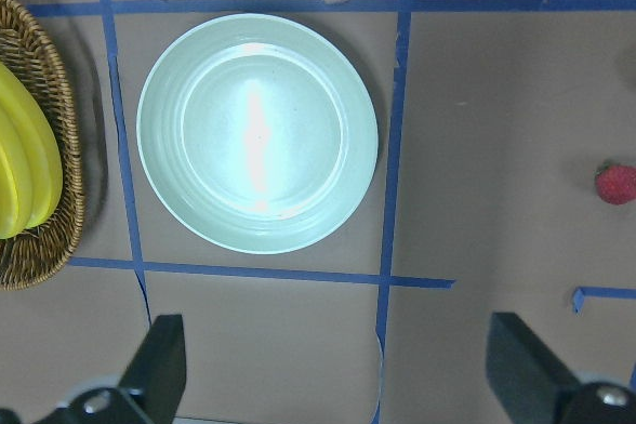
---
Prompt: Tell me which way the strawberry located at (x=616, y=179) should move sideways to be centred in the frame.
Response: Left.

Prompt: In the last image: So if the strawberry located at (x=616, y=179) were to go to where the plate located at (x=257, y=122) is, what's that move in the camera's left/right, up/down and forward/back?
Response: 27.6 cm to the left, then 4.9 cm up, then 3.4 cm forward.

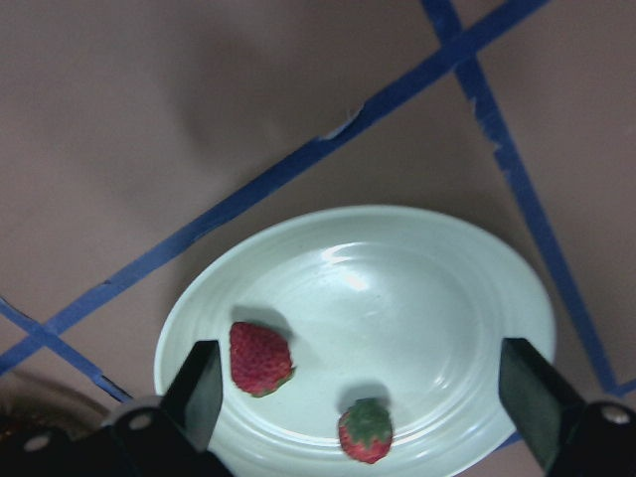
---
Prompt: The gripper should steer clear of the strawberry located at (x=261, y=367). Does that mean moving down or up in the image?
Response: Up.

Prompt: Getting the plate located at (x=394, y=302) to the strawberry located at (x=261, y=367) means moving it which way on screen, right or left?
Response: Left.

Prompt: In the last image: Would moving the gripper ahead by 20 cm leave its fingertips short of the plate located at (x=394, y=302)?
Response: Nope.

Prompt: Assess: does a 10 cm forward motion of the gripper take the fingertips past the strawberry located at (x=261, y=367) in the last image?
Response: Yep.

